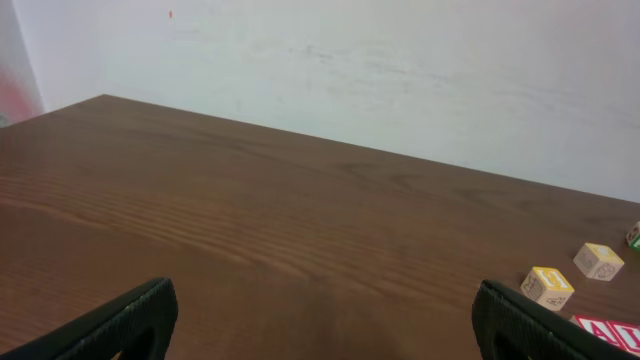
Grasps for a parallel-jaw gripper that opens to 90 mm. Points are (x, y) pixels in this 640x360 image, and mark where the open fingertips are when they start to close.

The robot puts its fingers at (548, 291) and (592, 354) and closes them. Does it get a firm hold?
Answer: No

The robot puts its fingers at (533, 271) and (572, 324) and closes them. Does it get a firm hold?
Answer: Yes

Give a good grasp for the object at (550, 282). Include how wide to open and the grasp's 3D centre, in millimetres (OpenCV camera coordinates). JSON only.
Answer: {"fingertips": [[526, 270], [561, 323]], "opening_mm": 70, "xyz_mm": [230, 120, 337]}

